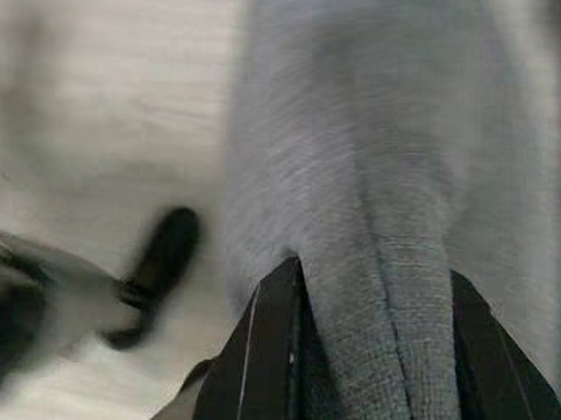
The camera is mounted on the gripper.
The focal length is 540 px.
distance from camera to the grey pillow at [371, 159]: 3.8 in.
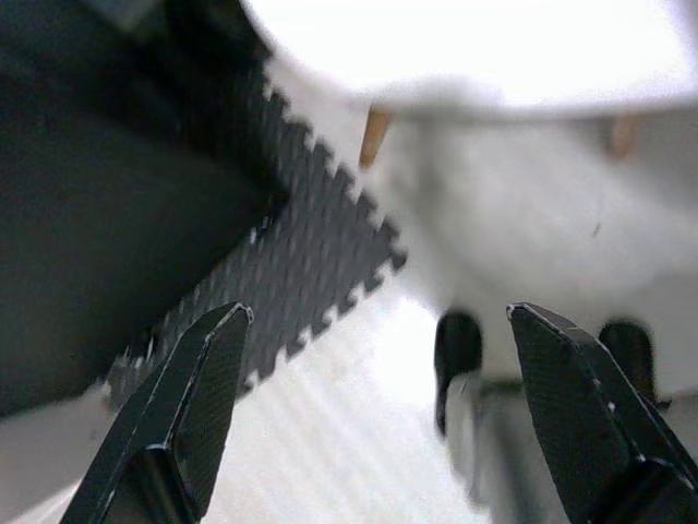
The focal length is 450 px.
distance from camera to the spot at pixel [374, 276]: 26.2 in.
